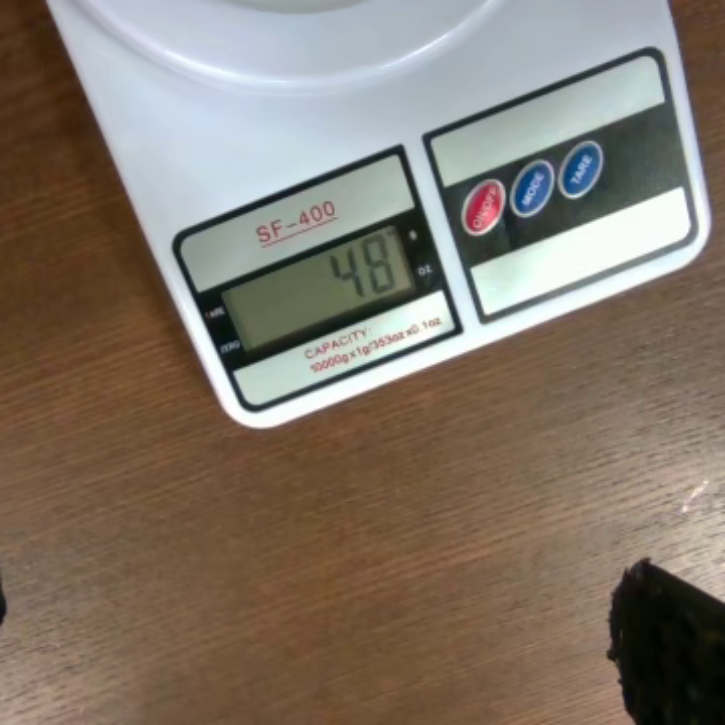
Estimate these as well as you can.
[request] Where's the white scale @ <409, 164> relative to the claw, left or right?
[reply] right
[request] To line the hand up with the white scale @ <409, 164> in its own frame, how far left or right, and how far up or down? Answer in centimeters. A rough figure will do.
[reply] right 3 centimeters; up 4 centimeters
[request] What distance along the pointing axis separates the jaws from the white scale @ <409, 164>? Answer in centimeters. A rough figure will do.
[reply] 11 centimeters
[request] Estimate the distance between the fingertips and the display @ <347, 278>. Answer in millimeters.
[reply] 107 millimeters
